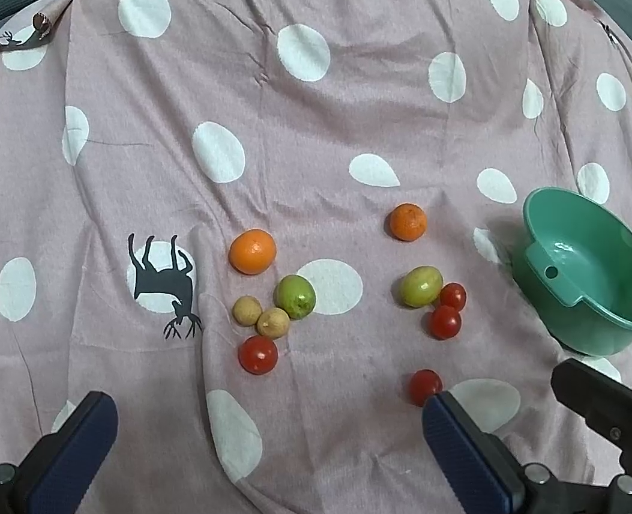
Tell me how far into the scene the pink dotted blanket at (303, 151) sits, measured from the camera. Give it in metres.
0.424 metres

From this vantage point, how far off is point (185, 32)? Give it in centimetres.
33.7 centimetres

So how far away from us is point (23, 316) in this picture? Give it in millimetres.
280 millimetres

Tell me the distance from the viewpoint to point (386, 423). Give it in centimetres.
23.7 centimetres

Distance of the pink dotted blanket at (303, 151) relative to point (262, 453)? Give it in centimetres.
33.0 centimetres

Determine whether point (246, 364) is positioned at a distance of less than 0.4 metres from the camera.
Yep

